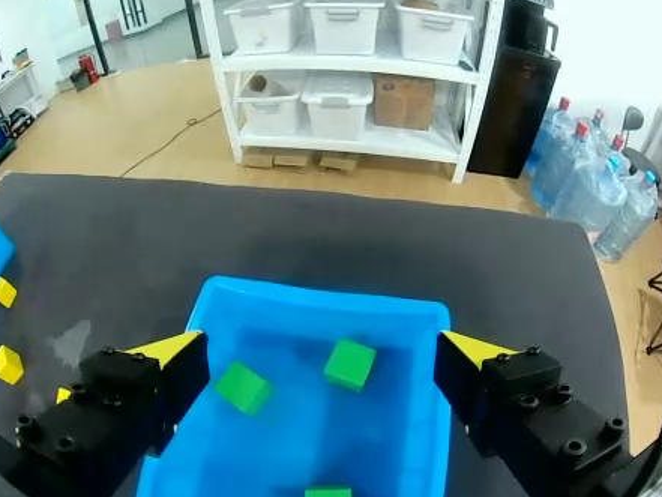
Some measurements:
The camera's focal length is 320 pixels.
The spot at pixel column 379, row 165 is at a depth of 1.51 meters.
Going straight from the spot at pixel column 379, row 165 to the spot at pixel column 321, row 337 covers 1.37 meters.
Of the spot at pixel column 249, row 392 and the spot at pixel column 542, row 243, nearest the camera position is the spot at pixel column 249, row 392.
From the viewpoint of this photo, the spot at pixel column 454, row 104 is 1.45 meters away.
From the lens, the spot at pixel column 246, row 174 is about 1.53 meters away.
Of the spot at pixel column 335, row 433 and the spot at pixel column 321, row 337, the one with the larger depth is the spot at pixel column 321, row 337.
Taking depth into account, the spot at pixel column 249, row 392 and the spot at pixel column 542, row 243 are 0.34 meters apart.
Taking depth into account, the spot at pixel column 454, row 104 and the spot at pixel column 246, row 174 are 1.14 meters apart.
